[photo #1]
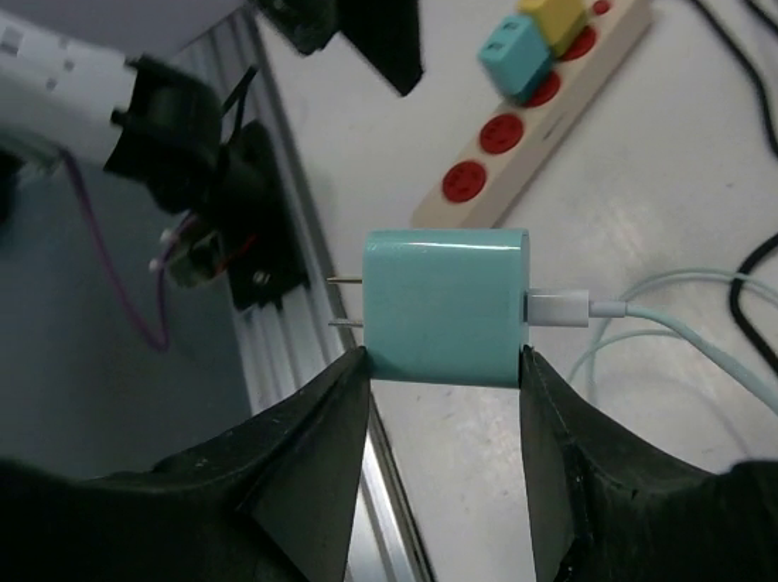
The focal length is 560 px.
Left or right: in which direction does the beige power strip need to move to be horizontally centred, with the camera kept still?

left

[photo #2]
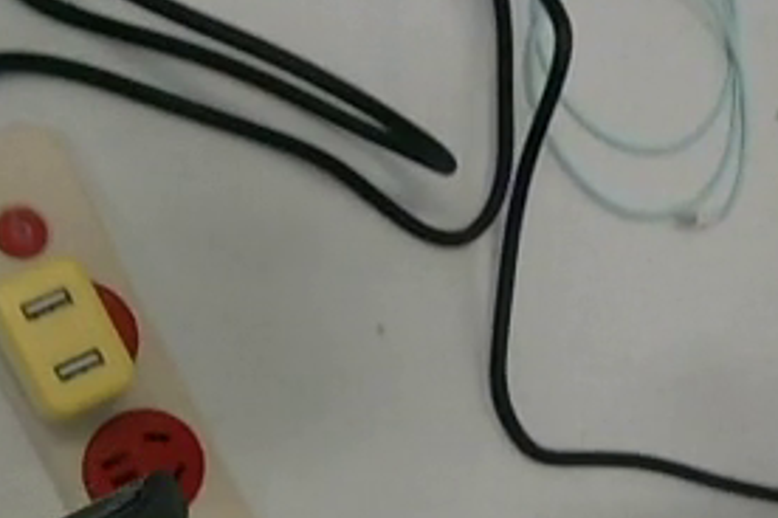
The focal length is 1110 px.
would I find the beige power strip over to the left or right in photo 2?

left

